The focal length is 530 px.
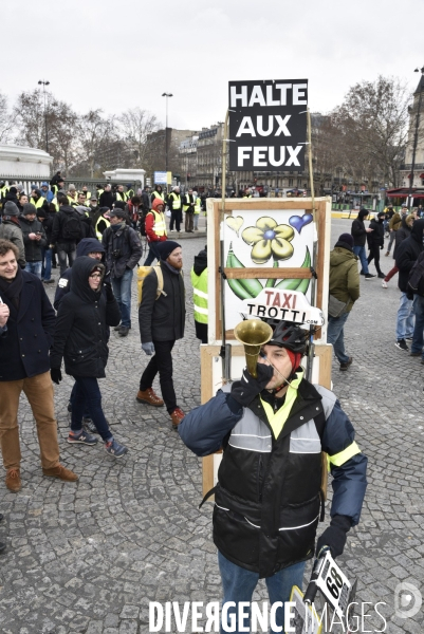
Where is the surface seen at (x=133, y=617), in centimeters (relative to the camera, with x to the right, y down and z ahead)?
(-46, 175, 309)

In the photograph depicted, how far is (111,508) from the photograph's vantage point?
13.4 ft

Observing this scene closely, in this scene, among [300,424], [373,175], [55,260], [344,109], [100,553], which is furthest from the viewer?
[373,175]

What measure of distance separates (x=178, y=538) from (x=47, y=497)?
3.87ft

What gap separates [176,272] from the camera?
537cm

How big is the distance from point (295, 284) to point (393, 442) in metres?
2.58

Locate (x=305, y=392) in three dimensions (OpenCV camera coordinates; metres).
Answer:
(0.40, 0.33, 2.30)

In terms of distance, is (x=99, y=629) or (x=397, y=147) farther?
(x=397, y=147)

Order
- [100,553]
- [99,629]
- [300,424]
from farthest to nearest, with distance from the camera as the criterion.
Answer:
[100,553] → [99,629] → [300,424]

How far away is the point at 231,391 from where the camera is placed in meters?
2.19

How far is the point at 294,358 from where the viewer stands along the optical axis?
2.31 meters

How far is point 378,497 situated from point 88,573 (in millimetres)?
2339

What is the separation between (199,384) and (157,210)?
21.2 ft

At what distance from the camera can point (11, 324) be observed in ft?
13.5

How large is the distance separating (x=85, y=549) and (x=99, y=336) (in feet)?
5.84

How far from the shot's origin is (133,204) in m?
15.3

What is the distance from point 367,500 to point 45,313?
304 centimetres

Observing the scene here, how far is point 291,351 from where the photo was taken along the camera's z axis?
7.55 feet

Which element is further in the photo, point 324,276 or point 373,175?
point 373,175

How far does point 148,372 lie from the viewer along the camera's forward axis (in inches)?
230

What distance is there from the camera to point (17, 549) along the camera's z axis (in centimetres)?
363

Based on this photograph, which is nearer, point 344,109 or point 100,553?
point 100,553

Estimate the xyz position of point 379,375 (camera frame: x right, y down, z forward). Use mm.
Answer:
(2232, 784, 7082)
